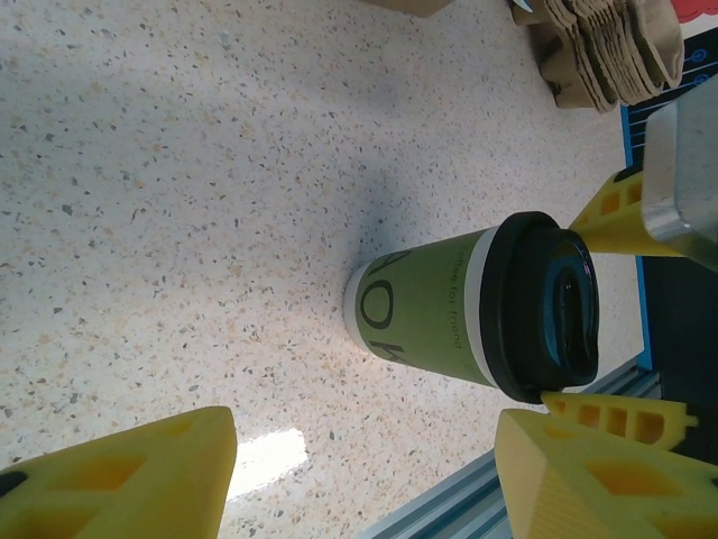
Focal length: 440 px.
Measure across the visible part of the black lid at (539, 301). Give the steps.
Real size ≈ 8.3 cm
Endpoints: (539, 212), (539, 402)
Size in the image = 402 − 212 = 190 px
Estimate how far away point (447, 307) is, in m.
0.195
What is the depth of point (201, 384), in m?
0.203
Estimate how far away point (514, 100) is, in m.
0.430
